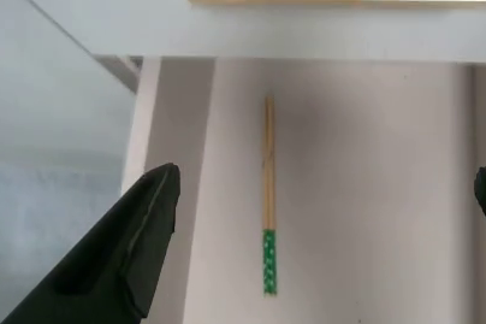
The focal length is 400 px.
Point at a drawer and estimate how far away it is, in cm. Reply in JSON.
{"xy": [401, 212], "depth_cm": 44.1}
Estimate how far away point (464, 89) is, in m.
0.44
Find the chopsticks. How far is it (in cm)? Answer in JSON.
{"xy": [268, 200], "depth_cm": 46.0}
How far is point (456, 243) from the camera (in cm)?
43.0
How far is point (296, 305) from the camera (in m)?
0.44
